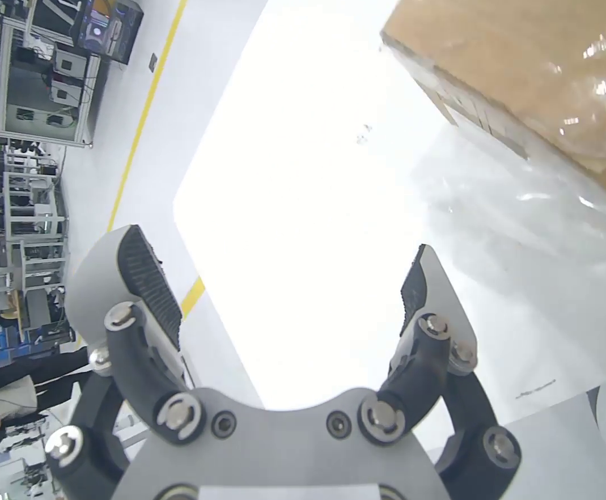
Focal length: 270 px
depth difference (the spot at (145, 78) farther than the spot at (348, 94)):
161 centimetres
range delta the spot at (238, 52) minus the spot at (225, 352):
-29 centimetres
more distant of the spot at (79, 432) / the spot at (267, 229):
The spot at (267, 229)
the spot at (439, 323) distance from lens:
8 centimetres
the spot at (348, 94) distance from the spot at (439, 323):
31 centimetres
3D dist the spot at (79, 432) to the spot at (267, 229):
37 centimetres
